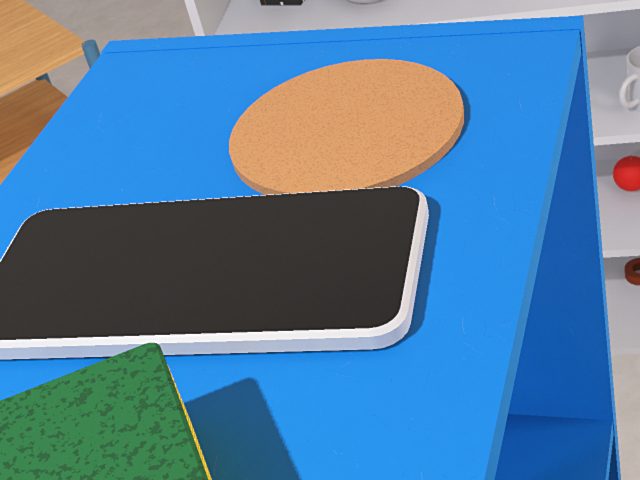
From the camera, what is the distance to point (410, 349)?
336 millimetres

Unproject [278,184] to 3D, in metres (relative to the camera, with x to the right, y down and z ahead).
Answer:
(-0.015, -0.019, 0.409)

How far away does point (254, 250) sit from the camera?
0.38 m

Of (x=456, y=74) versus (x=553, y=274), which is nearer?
(x=456, y=74)

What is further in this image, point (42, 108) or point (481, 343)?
point (42, 108)

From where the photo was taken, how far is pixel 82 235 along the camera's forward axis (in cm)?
40.2

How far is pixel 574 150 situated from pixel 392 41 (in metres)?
0.09

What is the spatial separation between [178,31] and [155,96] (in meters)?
3.13

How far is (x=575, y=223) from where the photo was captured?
1.697ft

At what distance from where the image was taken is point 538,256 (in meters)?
0.37

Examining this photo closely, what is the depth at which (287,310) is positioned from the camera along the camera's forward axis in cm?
34.8

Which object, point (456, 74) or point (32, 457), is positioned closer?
point (32, 457)

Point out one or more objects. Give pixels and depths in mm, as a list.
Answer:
- phone (215, 275): 369 mm

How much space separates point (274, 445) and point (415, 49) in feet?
0.69

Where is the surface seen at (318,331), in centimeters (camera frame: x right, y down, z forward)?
(0.0, 2.7, 33.9)

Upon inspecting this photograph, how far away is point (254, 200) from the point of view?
397mm

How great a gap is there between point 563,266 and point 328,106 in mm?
156

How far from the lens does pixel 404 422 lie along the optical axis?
1.033ft
